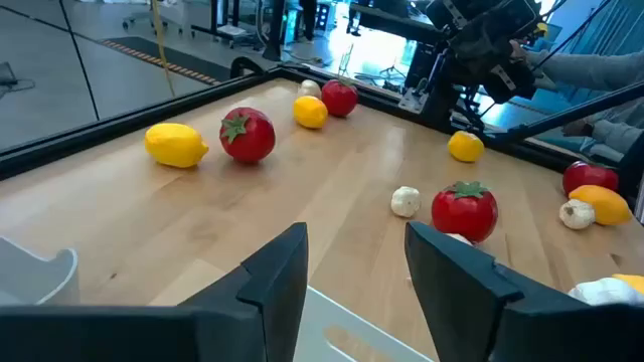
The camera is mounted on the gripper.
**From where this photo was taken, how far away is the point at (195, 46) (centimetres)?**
Close to 383.1 cm.

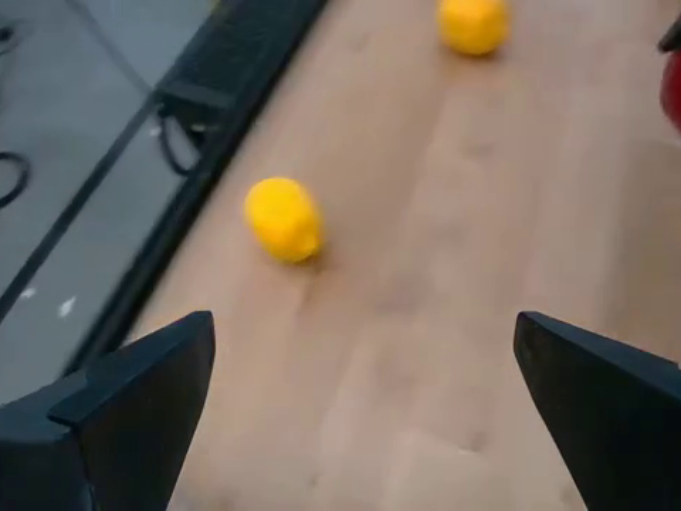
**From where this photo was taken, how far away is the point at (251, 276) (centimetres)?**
Close to 33.9 cm.

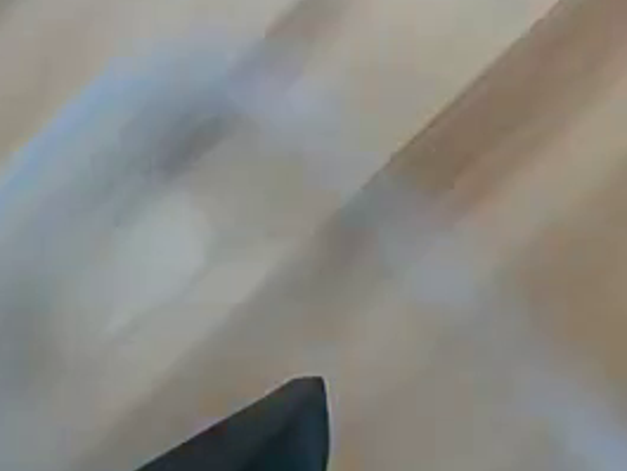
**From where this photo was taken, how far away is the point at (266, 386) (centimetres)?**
Close to 23.4 cm.

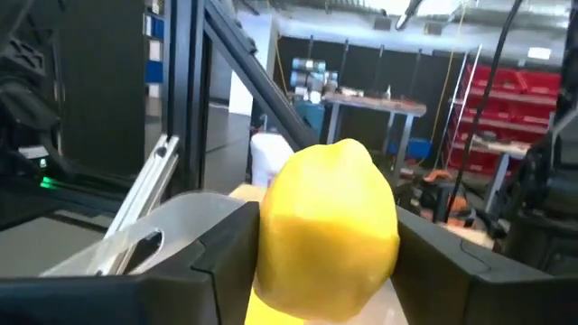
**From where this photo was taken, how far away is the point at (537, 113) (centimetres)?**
Close to 307.3 cm.

